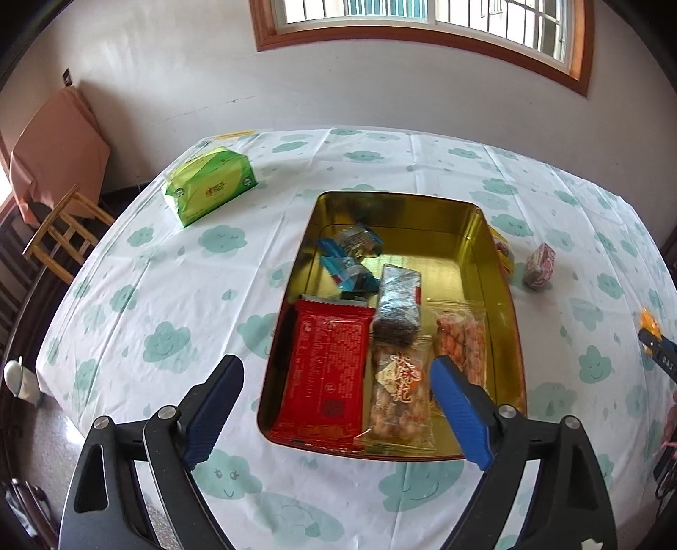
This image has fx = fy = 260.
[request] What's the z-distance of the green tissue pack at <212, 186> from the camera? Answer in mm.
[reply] 324 millimetres
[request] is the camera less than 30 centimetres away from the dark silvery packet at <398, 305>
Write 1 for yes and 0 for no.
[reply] 1
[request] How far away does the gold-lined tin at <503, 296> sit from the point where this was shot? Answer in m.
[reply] 0.184 metres
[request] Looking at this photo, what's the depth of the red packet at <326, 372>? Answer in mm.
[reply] 172 millimetres
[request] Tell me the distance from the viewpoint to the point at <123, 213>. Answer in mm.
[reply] 404 millimetres
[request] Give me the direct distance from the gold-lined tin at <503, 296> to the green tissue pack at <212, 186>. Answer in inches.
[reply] 14.9 inches
